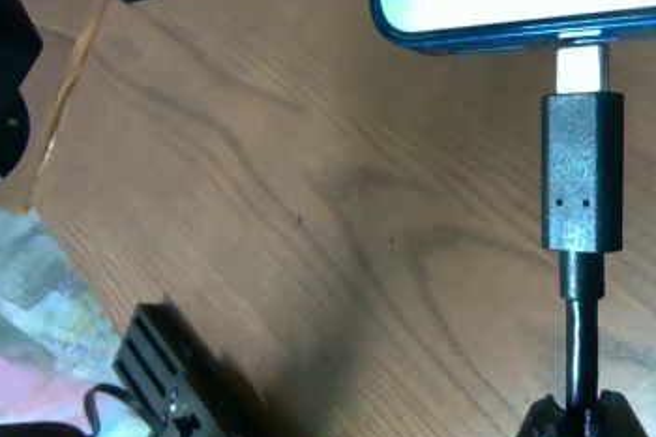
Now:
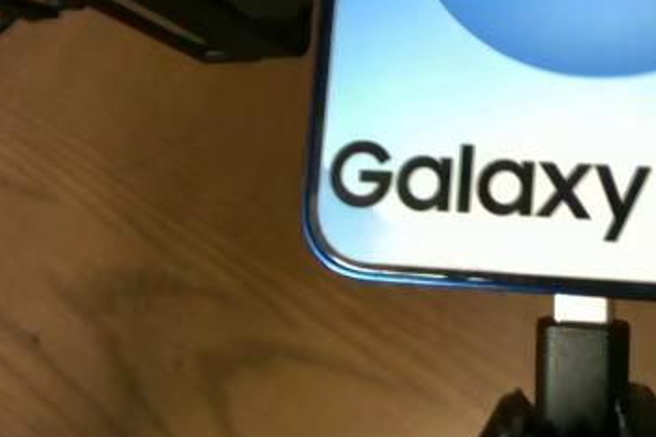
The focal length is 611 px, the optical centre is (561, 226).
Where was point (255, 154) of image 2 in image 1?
[444, 65]
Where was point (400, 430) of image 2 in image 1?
[556, 305]
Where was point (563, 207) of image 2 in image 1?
moved
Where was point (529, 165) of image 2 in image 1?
moved
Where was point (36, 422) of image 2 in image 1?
[304, 281]
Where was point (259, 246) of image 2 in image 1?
[448, 145]
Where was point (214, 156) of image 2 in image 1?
[413, 69]
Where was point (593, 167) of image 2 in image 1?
moved
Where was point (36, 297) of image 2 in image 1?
[299, 188]
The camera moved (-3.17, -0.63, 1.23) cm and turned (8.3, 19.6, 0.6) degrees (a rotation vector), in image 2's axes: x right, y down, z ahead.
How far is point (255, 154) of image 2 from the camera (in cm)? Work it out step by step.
Match in image 1: (444, 65)
Lens distortion: small
Corrected for the turn = (444, 65) rotated by (-8.3, -19.6, -0.6) degrees = (208, 145)
Shift in x = 208 − 255 = -47 px
Pixels from centre = 208 − 561 = -353 px
Depth = (focal length × move right − pixels from centre × move ahead) / shift = (611 × (-3.17) − (-353) × 1.23) / (-47) = (-1936.87 − (-434.19)) / (-47) = -1502.68 / (-47) = 32.0 cm
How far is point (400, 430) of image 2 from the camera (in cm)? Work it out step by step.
Match in image 1: (556, 305)
Lens distortion: small
Corrected for the turn = (556, 305) rotated by (-8.3, -19.6, -0.6) degrees = (335, 408)
Shift in x = 335 − 400 = -65 px
Pixels from centre = 335 − 561 = -226 px
Depth = (focal length × move right − pixels from centre × move ahead) / shift = (611 × (-3.17) − (-226) × 1.23) / (-65) = (-1936.87 − (-277.98)) / (-65) = -1658.89 / (-65) = 25.5 cm
